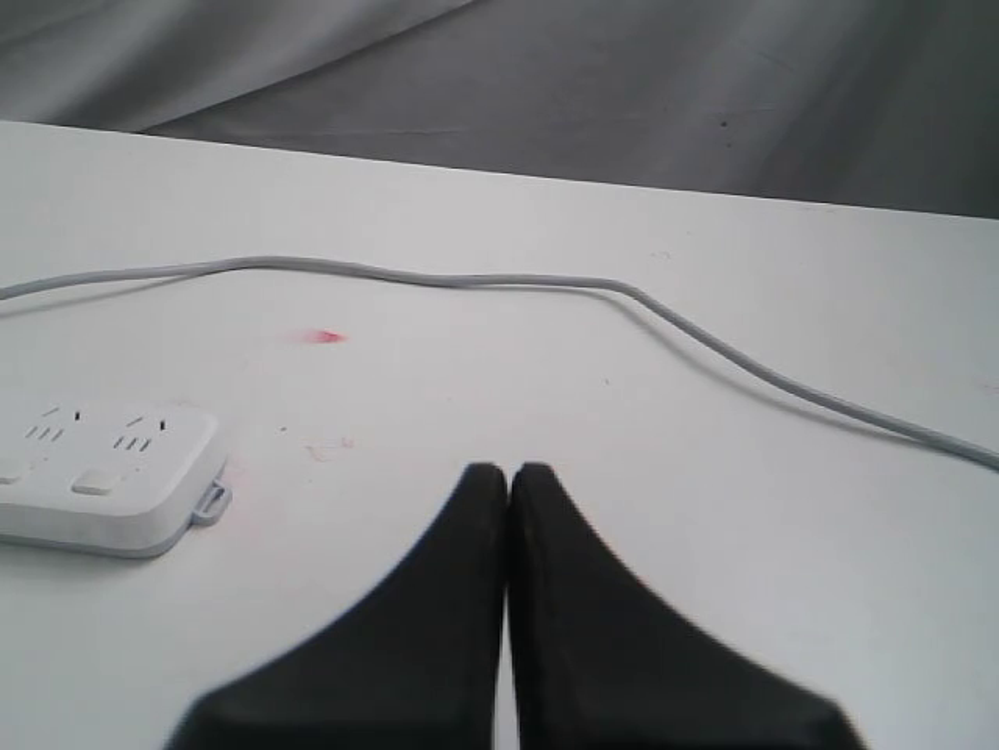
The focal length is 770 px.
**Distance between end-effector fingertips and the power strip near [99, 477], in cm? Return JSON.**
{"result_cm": 27.2}

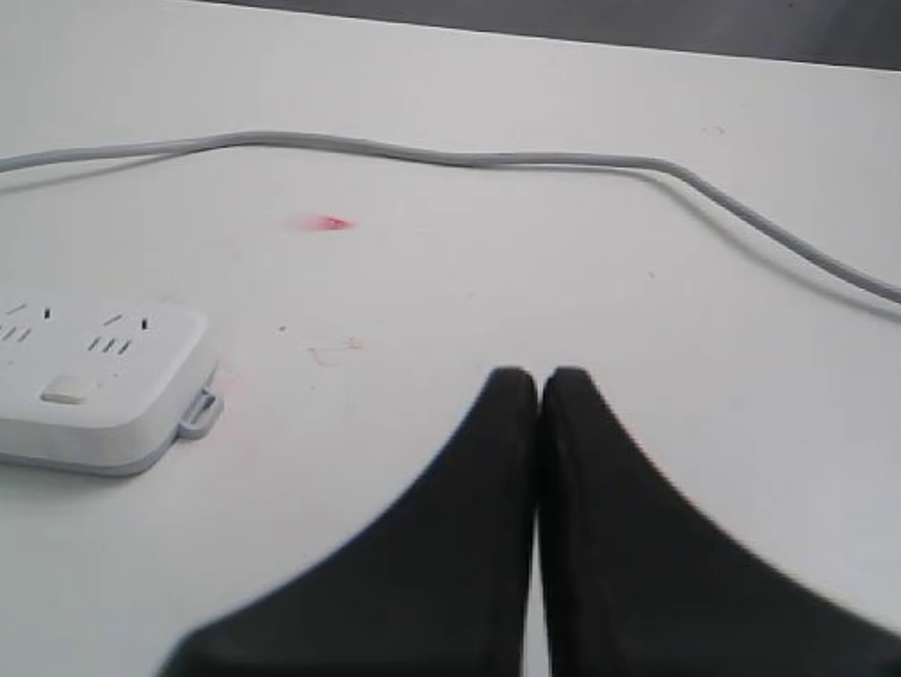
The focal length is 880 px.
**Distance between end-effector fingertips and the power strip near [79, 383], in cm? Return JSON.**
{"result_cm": 27.1}

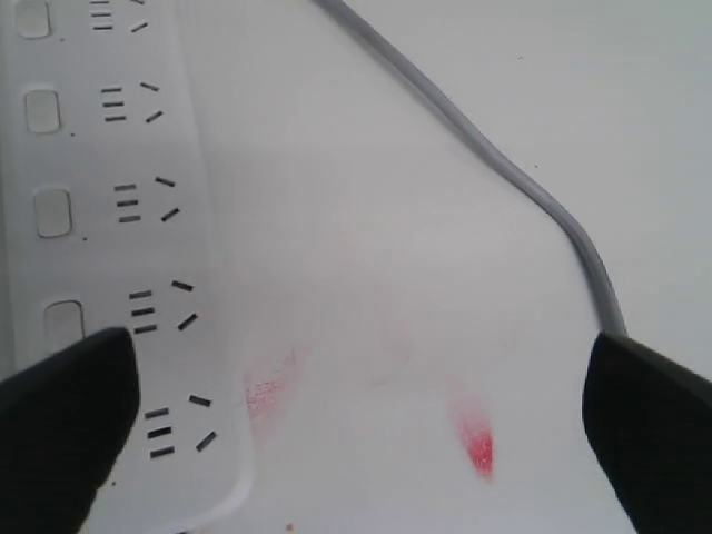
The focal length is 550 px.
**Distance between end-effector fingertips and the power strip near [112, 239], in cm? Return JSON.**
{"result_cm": 13.1}

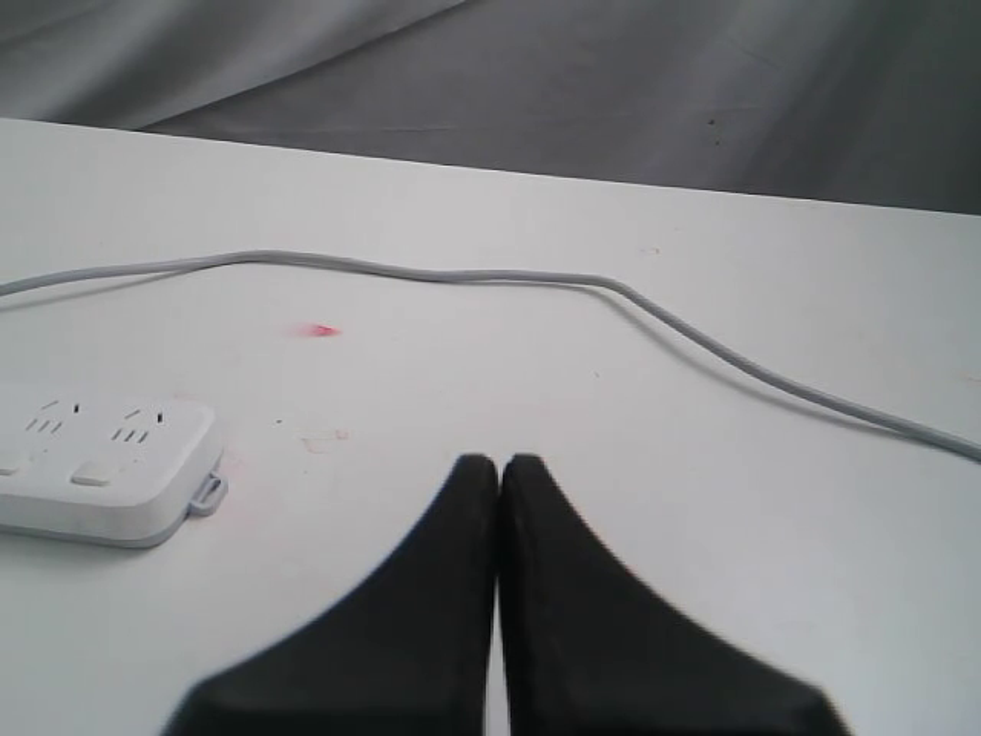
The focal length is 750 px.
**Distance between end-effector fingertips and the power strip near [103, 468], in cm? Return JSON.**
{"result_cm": 27.1}

